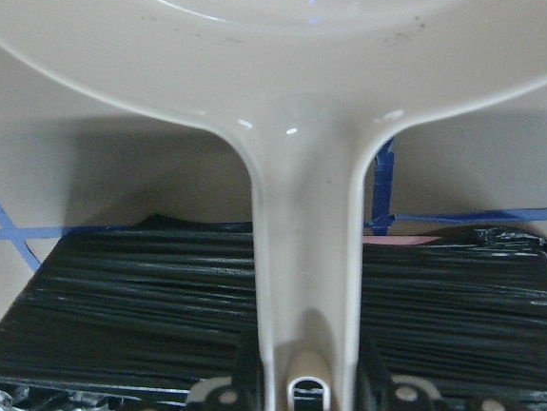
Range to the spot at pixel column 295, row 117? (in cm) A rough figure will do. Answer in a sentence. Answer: The spot at pixel column 295, row 117 appears at a camera distance of 15 cm.
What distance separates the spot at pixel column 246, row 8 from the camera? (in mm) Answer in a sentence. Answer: From the viewpoint of this photo, the spot at pixel column 246, row 8 is 171 mm away.
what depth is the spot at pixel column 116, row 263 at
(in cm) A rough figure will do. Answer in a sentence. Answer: The spot at pixel column 116, row 263 sits 25 cm from the camera.
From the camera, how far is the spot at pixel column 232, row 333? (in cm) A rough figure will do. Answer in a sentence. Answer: From the lens, the spot at pixel column 232, row 333 is about 21 cm away.
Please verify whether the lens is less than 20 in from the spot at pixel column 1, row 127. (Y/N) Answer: Y
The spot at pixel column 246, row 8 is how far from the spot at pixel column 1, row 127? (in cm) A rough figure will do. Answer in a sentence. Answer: The actual distance between the spot at pixel column 1, row 127 and the spot at pixel column 246, row 8 is close to 15 cm.
